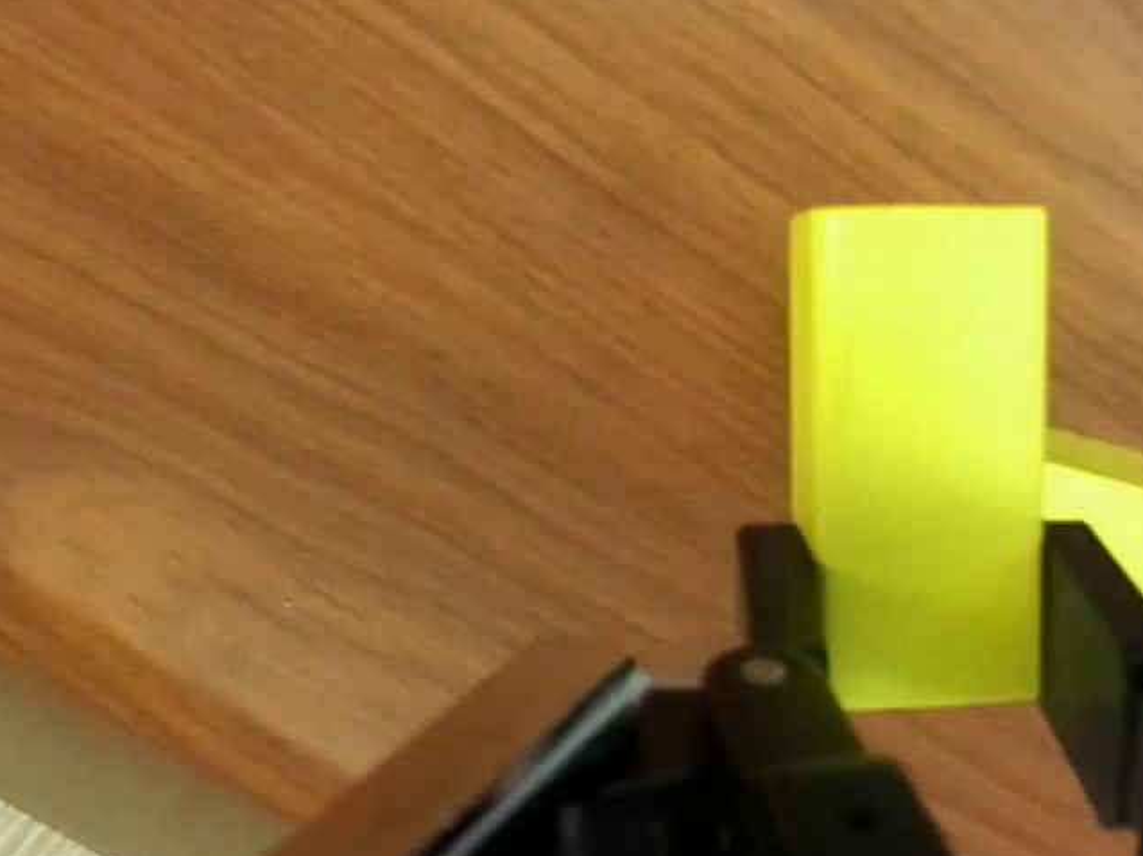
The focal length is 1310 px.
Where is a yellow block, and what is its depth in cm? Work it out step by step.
Location: (914, 278)
Opposite edges: (919, 208), (919, 706)
Apparent span = 706 - 208 = 498 px
Actual span ≈ 5.9 cm
Distance = focal length × actual span / apparent span = 1310 × 5.9 / 498 = 15.5 cm
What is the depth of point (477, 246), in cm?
23.9
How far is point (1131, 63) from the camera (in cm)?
22.6
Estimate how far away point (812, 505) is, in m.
0.156
